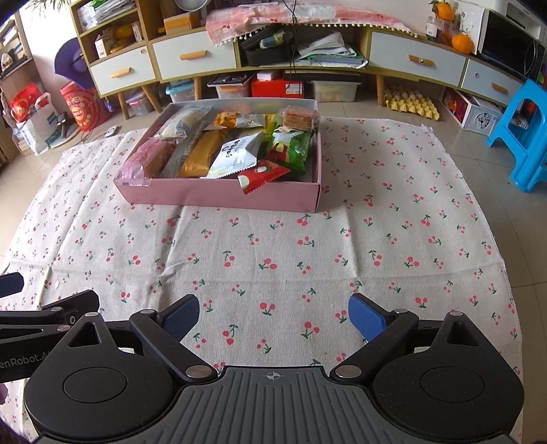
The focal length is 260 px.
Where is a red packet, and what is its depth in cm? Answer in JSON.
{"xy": [263, 174], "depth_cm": 24.8}
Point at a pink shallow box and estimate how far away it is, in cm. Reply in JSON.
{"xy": [219, 194], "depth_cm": 27.4}
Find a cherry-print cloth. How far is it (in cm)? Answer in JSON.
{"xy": [274, 246], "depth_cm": 26.1}
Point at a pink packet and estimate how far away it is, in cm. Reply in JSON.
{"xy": [150, 160], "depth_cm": 27.4}
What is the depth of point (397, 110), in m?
0.998
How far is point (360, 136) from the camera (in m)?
0.366
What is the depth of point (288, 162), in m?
0.287
